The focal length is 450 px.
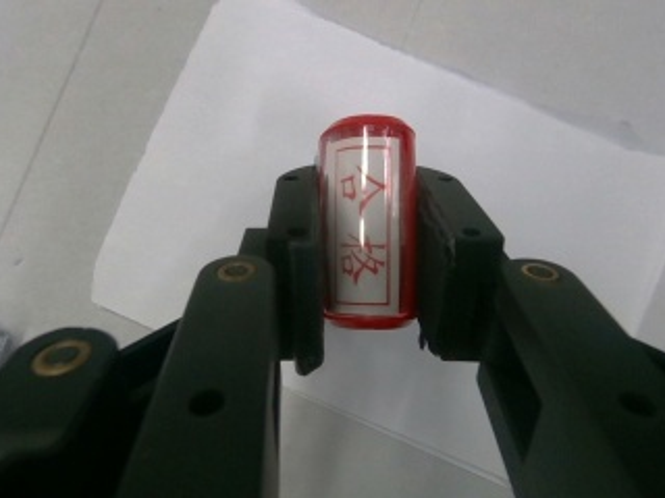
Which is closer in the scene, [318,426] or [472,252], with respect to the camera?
[472,252]

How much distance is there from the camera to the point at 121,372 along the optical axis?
0.215 ft

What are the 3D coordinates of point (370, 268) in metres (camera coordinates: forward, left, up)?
(0.100, -0.008, -0.004)

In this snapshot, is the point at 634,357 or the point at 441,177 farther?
the point at 441,177

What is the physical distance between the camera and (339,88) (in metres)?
0.135

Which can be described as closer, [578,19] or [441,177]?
[441,177]

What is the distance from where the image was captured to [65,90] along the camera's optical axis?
0.449ft

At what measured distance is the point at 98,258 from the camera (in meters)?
0.132

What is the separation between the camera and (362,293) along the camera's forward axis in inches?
3.94

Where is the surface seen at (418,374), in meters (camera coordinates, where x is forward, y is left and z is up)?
(0.131, -0.025, -0.037)

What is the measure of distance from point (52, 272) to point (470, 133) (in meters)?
0.132

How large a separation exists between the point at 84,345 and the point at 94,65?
0.108 m

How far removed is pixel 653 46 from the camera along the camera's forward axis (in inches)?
5.42

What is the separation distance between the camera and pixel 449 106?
0.442 ft

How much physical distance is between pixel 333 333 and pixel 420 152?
0.059 meters

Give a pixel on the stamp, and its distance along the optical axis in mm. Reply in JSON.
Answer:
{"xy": [366, 229], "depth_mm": 100}

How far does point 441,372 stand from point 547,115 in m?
0.084

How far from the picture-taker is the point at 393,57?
135 millimetres
